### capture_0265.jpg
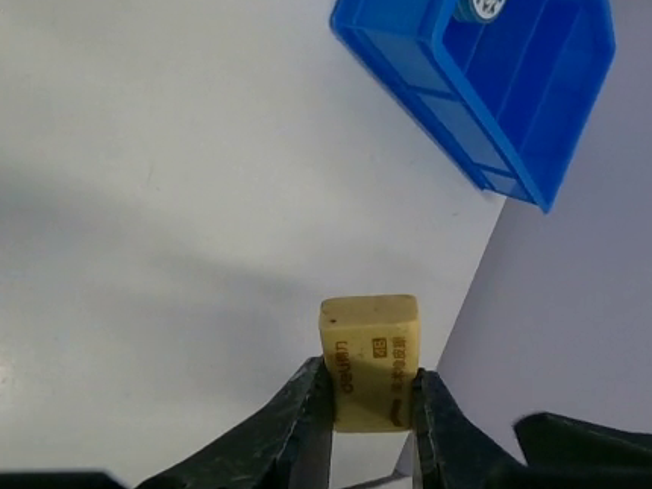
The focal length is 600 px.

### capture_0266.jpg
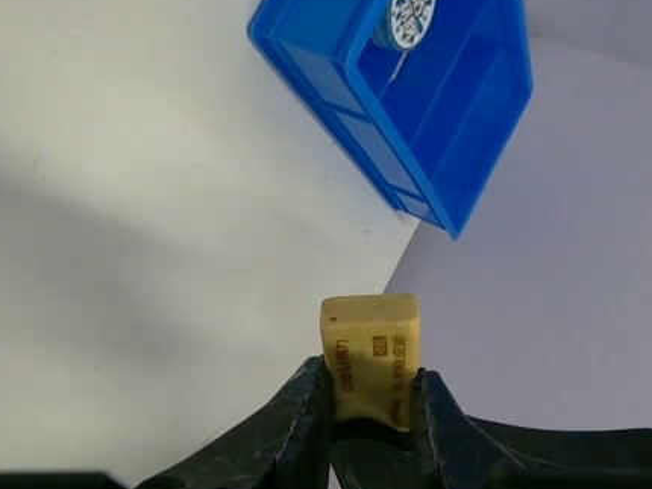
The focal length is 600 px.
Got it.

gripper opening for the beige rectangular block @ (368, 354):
2.1 centimetres
